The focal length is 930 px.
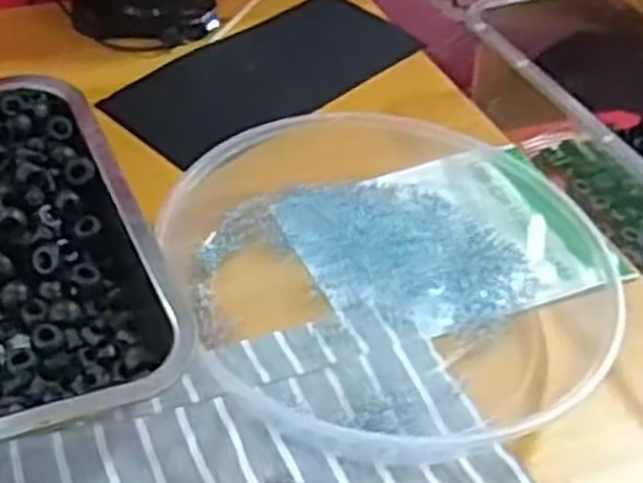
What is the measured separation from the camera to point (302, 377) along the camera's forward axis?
0.47m

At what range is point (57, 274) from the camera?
461 mm

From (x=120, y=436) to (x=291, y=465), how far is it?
0.263ft

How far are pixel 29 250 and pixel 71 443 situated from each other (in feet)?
0.34

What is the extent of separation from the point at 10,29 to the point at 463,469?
0.45 meters

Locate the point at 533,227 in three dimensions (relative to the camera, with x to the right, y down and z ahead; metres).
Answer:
(0.120, -0.009, 0.567)

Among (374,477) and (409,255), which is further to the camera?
(409,255)

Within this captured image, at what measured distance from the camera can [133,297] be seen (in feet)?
1.54

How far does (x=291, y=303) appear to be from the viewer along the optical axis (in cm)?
50.3

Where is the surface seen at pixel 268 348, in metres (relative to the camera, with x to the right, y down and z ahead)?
(-0.028, 0.054, 0.482)

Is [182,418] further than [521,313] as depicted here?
No

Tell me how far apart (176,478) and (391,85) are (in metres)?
0.35

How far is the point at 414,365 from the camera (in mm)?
487

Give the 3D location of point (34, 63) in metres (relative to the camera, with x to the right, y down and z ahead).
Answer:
(-0.204, -0.127, 0.634)

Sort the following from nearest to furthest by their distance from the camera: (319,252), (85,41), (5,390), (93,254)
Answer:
(5,390) → (93,254) → (319,252) → (85,41)

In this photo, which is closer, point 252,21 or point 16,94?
point 16,94

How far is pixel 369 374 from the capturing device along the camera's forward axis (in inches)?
18.80

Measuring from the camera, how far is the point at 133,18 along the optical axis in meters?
0.66

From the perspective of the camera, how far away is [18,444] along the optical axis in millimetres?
417

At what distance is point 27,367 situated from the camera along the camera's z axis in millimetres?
429

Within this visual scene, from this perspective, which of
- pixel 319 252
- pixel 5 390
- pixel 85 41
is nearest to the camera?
pixel 5 390

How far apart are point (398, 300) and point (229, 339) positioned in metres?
0.09

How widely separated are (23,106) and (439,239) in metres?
0.25
